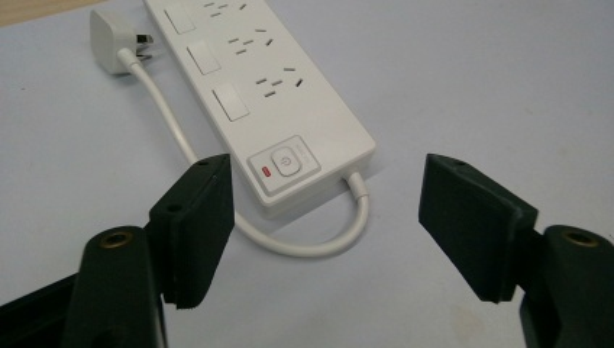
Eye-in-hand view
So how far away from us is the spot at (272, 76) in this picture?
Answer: 8.9 inches
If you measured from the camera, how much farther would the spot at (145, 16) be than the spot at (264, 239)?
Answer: 3.2 inches
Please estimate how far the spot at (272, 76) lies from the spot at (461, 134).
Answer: 6.1 inches
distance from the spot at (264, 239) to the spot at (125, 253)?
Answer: 5.0 inches
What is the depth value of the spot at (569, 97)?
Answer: 11.0 inches
